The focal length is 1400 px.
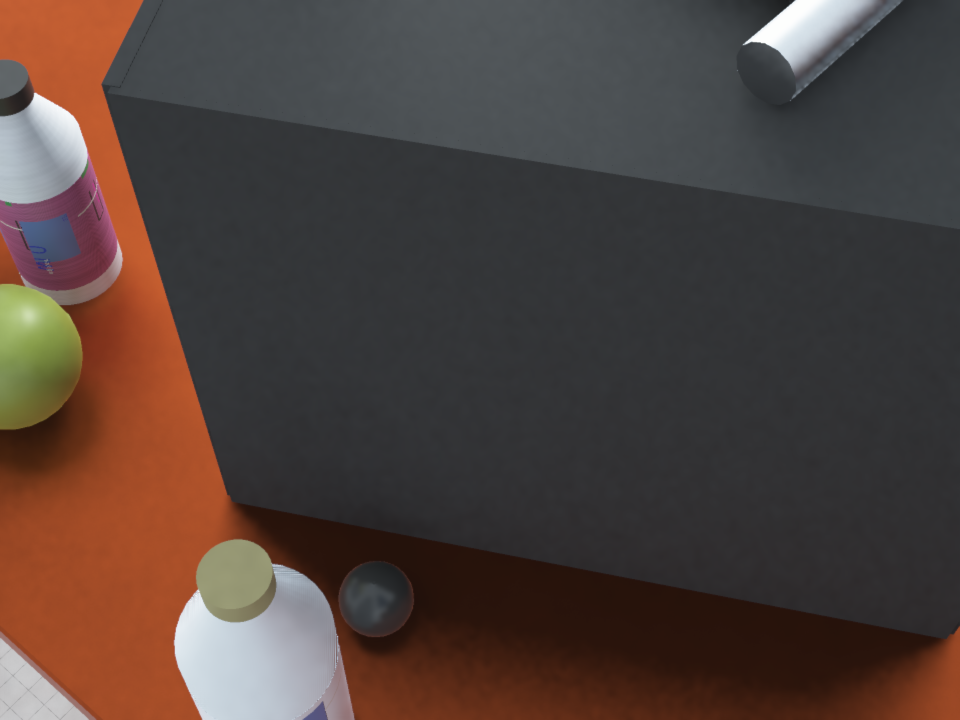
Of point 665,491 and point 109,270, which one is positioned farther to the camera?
point 109,270

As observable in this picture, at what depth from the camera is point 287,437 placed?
0.721 meters

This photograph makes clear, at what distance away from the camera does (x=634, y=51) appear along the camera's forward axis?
0.541m

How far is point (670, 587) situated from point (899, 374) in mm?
242

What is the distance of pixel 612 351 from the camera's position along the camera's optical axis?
0.598 metres

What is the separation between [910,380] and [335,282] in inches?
9.54

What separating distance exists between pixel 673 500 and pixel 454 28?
0.875 feet

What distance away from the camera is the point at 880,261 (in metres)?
0.515

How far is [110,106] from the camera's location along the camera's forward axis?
21.25 inches

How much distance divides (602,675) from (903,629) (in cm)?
16.5

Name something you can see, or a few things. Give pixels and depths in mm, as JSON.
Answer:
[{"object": "bottle", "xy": [259, 641], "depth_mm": 567}]

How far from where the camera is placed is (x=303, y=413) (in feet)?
2.287

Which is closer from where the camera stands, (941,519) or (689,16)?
(689,16)

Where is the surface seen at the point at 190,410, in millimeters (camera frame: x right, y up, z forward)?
(-172, -30, 831)

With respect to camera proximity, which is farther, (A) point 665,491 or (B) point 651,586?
(B) point 651,586

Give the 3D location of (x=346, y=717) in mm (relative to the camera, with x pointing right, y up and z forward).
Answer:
(-64, -170, 667)

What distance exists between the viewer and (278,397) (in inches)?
27.14

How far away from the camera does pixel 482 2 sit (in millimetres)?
556
